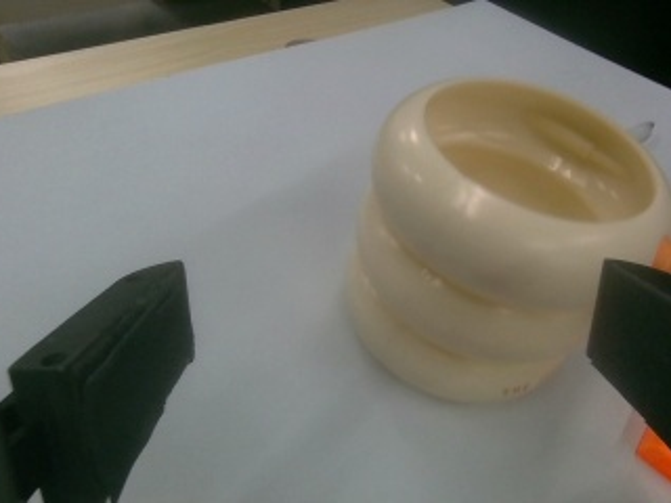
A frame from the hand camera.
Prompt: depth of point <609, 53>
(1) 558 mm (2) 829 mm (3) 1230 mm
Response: 1

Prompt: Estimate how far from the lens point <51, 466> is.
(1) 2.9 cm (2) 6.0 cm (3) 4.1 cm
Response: 2

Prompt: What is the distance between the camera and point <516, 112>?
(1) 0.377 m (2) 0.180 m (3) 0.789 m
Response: 2

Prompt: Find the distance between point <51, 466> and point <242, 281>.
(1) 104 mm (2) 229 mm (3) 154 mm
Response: 3

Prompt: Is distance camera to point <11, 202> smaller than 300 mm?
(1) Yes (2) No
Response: 1

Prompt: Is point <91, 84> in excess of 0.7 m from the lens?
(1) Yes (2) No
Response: 2

